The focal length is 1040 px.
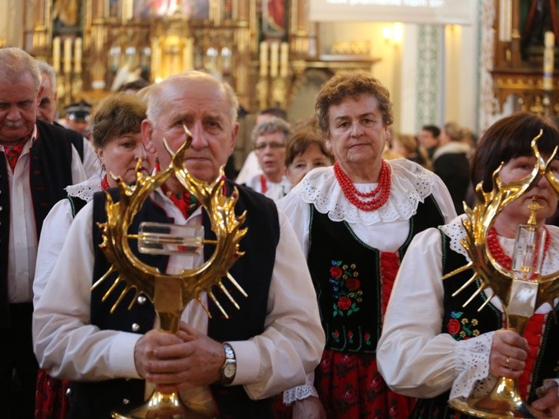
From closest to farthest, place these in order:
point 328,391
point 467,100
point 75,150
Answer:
point 328,391
point 75,150
point 467,100

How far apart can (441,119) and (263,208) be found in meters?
12.9

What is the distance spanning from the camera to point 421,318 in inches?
109

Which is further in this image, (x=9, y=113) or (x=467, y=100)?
(x=467, y=100)

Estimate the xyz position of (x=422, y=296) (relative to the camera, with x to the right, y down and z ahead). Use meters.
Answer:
(0.38, 0.23, 2.79)

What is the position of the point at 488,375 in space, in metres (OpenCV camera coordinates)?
(0.52, 0.41, 2.57)

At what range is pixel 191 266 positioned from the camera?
2.57m

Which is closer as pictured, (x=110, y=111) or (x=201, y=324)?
(x=201, y=324)

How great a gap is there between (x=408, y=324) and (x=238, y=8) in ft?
43.9

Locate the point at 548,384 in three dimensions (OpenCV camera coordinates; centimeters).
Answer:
(70, 45, 269)

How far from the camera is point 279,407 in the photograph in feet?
11.2

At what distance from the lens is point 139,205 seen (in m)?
2.31

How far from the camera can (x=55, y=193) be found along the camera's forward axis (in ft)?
12.7

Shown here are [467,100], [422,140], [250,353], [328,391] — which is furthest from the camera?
[467,100]

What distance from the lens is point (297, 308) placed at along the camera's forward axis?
270 cm

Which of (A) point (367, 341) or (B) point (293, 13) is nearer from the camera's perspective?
(A) point (367, 341)

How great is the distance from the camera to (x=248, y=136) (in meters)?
11.3

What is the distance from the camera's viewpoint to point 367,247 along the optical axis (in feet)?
11.6

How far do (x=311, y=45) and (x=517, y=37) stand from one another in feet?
18.7

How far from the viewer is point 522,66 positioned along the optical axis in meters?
10.5

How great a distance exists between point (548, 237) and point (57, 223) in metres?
1.43

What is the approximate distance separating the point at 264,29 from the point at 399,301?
13.4 m

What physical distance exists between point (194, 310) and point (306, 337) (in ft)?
0.98
